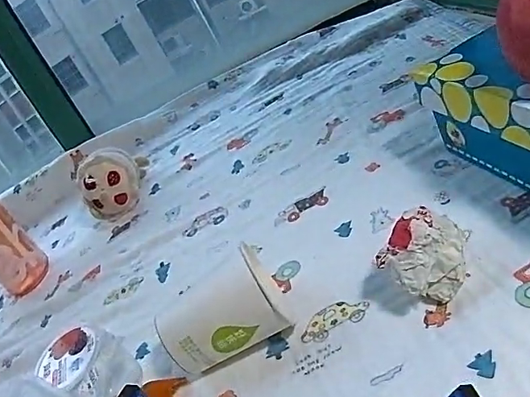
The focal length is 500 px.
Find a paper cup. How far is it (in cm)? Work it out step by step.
Position in the image: (230, 312)
Edge pixels: (200, 283), (241, 352)
Span in pixels = √((241 - 200)² + (352 - 283)²) = 80 px
Physical span ≈ 5.5 cm
Distance from the camera = focal length · physical span / span in pixels = 500 · 5.5 / 80 = 34.4 cm
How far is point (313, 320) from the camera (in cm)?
35.4
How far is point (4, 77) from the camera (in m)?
0.666
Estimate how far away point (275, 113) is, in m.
0.644
